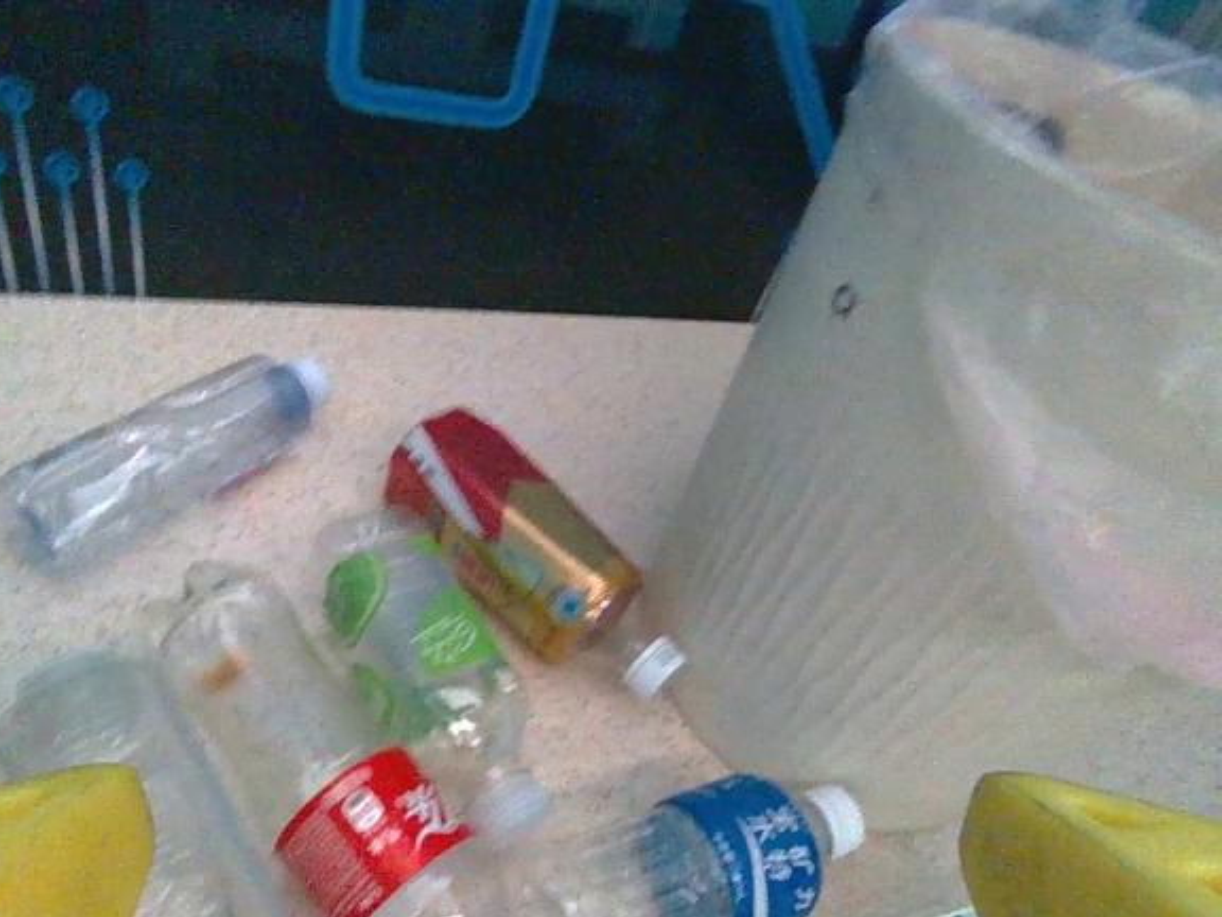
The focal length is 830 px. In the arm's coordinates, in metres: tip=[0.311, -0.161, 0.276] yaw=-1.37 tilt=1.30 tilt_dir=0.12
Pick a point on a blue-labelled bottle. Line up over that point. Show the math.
Blue-labelled bottle: at (735, 860)
Spot straight below the gripper: below the picture
Gap right in the picture ≈ 0.129 m
Gap up in the picture ≈ 0.094 m
Picture right, in the arm's axes = (cos(yaw), sin(yaw)) = (cos(-1.37), sin(-1.37)) = (0.199, -0.980)
Picture up, in the arm's axes = (-sin(yaw), cos(yaw)) = (0.980, 0.199)
Move = gap right × picture right + gap up × picture up = 0.129 × (0.199, -0.980) + 0.094 × (0.980, 0.199) = (0.118, -0.108) m
Goal = tip + move = (0.311, -0.161) + (0.118, -0.108) = (0.429, -0.269) m
Distance to move = √(0.118² + (-0.108)²) = 0.160 m
Lined up before the move (within 0.02 m)? 0.160 ≥ 0.02, so no
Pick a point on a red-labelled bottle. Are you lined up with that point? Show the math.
Red-labelled bottle: at (363, 828)
Spot straight below the gripper: below the picture
Gap right in the picture ≈ -0.011 m
Gap up in the picture ≈ 0.088 m
Picture right, in the arm's axes = (cos(yaw), sin(yaw)) = (cos(-1.37), sin(-1.37)) = (0.199, -0.980)
Picture up, in the arm's axes = (-sin(yaw), cos(yaw)) = (0.980, 0.199)
Move = gap right × picture right + gap up × picture up = -0.011 × (0.199, -0.980) + 0.088 × (0.980, 0.199) = (0.084, 0.028) m
Goal = tip + move = (0.311, -0.161) + (0.084, 0.028) = (0.395, -0.133) m
Distance to move = √(0.084² + 0.028²) = 0.089 m
Lined up (within 0.02 m)? 0.089 ≥ 0.02, so no
